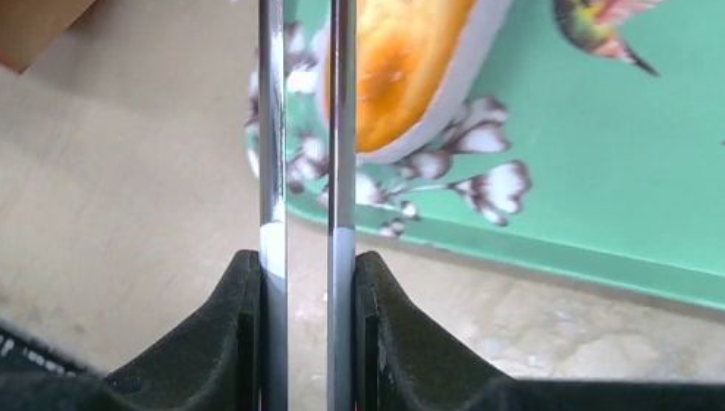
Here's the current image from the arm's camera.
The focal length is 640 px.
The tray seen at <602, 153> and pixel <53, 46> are 31.0 centimeters apart.
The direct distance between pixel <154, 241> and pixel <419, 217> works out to 15.3 centimeters.
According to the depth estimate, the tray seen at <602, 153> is 27.6 centimeters from the camera.
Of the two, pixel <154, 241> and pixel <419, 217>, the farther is pixel <154, 241>.
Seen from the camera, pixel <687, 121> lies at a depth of 26.6 centimeters.
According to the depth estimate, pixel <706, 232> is 26.6 centimeters from the camera.
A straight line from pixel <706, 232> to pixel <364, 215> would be 14.5 centimeters long.
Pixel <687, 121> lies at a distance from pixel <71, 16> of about 30.9 centimeters.
